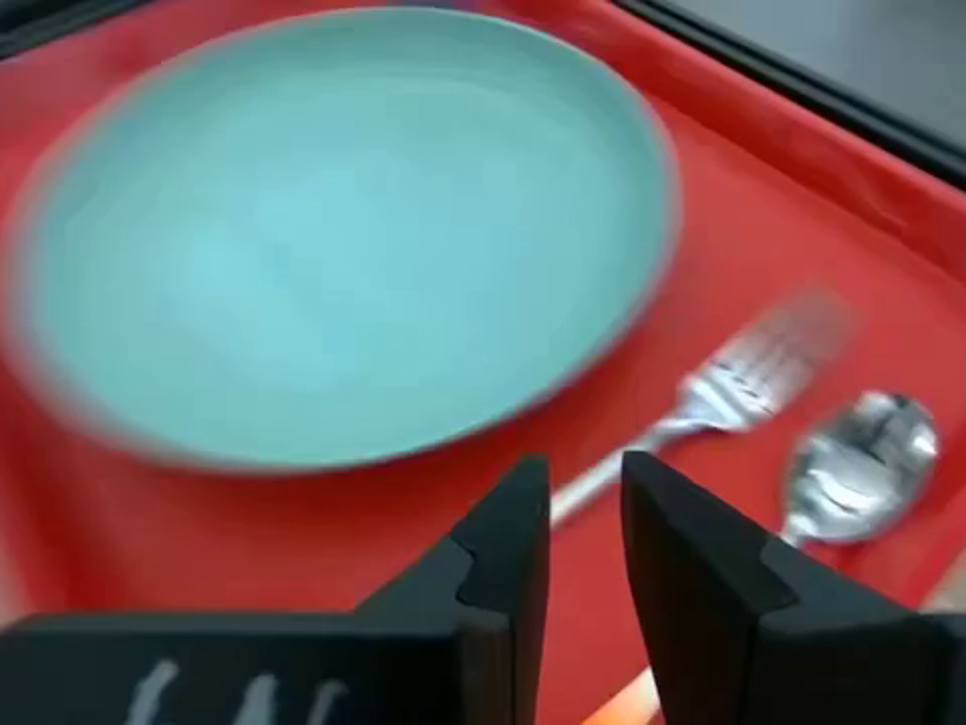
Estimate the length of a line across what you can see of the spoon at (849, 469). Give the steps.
Physical span ≈ 3.4 cm
Edge pixels: (819, 427), (890, 524)
Span in the image = √((890 - 819)² + (524 - 427)²) = 120 px
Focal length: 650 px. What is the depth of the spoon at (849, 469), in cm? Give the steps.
Distance = focal length × physical span / span in the image = 650 × 3.4 / 120 = 18.4 cm
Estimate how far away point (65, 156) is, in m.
0.247
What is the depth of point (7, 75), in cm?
31.3
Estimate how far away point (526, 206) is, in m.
0.273
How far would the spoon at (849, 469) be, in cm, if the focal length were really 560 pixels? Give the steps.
Distance = focal length × physical span / span in the image = 560 × 3.4 / 120 = 15.9 cm
